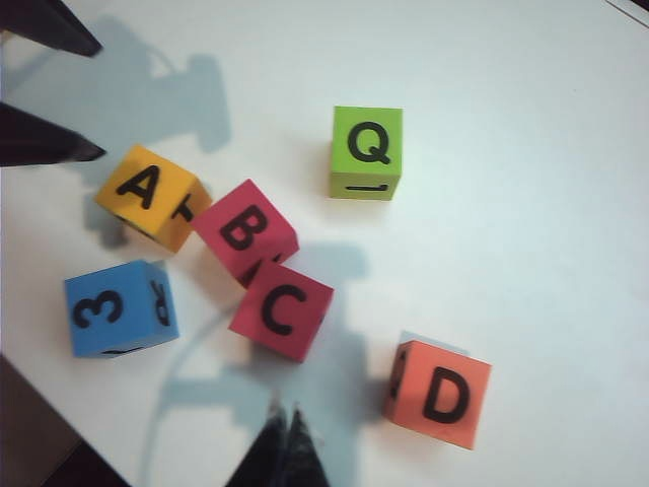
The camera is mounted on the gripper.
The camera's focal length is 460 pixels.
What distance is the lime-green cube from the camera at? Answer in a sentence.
The depth is 32.3 centimetres.

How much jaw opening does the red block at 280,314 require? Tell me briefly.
Approximately 5.0 centimetres.

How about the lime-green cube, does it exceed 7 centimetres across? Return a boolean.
false

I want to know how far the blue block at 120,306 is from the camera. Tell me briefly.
28.9 centimetres.

